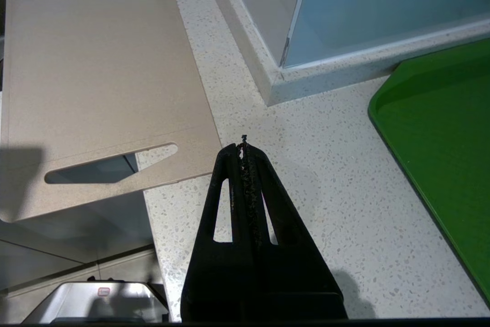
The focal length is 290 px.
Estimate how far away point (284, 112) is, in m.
0.35
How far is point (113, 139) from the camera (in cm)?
33.2
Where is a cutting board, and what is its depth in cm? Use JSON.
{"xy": [104, 96], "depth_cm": 35.8}
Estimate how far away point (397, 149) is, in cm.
32.7
